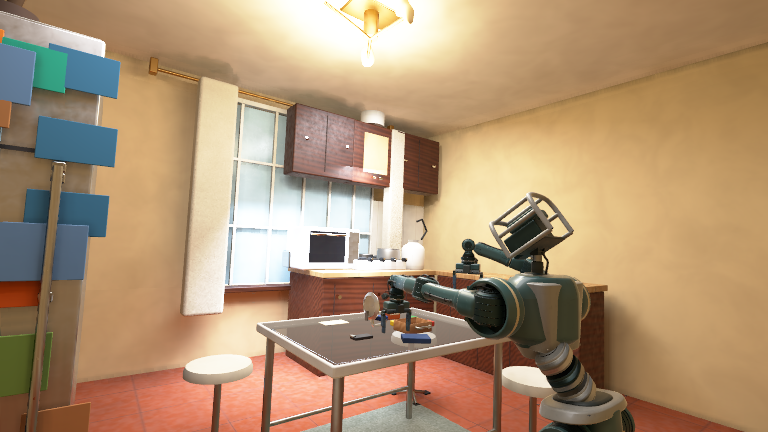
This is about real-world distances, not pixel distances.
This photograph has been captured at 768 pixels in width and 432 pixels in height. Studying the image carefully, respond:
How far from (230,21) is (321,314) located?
2.394 m

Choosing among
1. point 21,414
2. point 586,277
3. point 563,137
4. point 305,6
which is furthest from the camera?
point 563,137

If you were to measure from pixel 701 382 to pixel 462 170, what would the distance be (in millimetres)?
3007

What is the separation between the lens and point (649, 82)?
3.173m

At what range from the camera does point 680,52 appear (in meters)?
2.796

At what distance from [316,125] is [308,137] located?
16.4 cm

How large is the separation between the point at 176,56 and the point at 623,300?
4346 mm

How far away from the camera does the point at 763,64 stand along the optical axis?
2625mm

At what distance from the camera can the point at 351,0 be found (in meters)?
2.333

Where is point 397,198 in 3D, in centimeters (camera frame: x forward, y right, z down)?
(446.3, 16.1, -20.9)

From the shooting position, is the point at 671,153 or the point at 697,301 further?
the point at 671,153

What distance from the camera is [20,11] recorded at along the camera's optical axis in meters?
1.579

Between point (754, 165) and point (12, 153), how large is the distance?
4123mm

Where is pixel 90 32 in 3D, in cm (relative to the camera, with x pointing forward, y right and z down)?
(284.7, -223.5, -139.8)

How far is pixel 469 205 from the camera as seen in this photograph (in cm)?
461.7

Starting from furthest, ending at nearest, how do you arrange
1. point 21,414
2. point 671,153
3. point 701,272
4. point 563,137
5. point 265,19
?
point 563,137 → point 671,153 → point 701,272 → point 265,19 → point 21,414

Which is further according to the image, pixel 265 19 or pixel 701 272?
pixel 701 272

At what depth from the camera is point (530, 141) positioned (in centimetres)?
402.0

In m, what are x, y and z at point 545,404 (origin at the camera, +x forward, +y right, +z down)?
(1.065, 0.460, 0.537)

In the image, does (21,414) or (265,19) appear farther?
(265,19)

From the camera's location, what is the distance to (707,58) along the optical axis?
2.866m

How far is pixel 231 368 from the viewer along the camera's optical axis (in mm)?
2027

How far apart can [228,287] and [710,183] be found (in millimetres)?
4063
